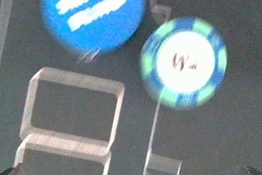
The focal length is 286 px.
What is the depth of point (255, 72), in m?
0.155
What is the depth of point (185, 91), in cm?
13.9
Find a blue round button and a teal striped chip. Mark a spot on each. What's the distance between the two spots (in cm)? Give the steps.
Blue round button: pixel (92, 2), depth: about 14.2 cm
Teal striped chip: pixel (183, 61), depth: about 13.8 cm
Offset across the image: about 5.4 cm
Depth offset = 14.2 - 13.8 = 0.4 cm
Straight-line distance = sqrt(offset across the image^2 + depth offset^2) = sqrt(5.4^2 + 0.4^2) = 5.4 cm
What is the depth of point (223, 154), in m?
0.156
